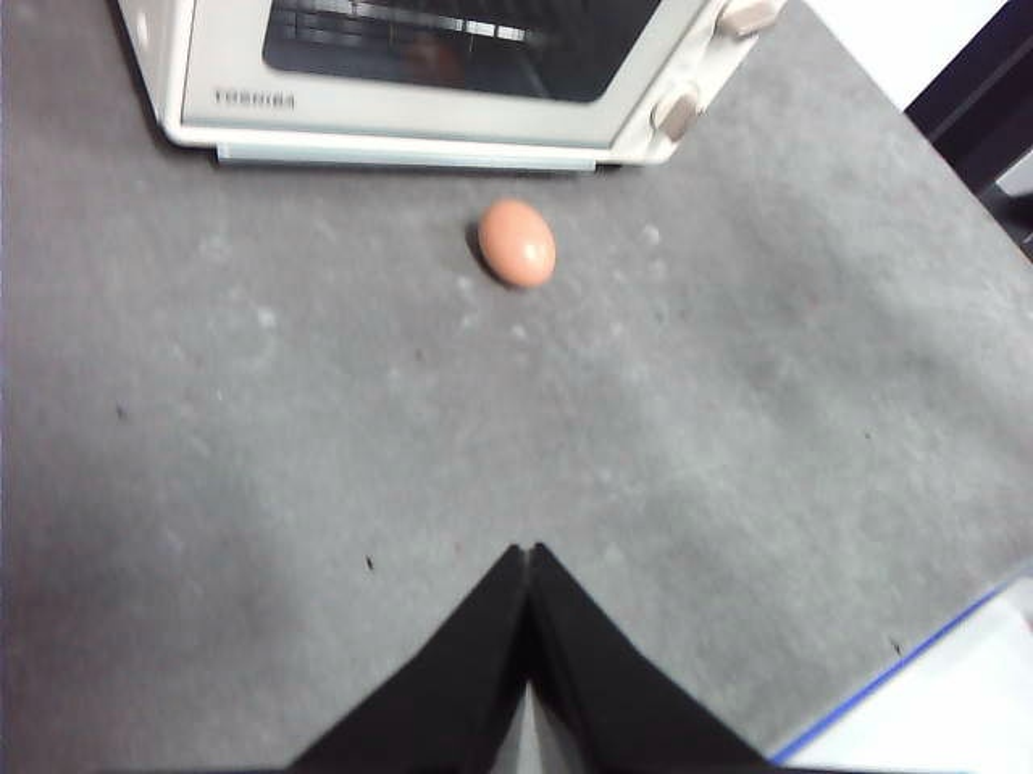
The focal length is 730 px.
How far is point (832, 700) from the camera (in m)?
0.401
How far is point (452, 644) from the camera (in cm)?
8.8
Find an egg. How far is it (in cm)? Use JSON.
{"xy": [517, 242], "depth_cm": 44.7}
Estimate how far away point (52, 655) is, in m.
0.260
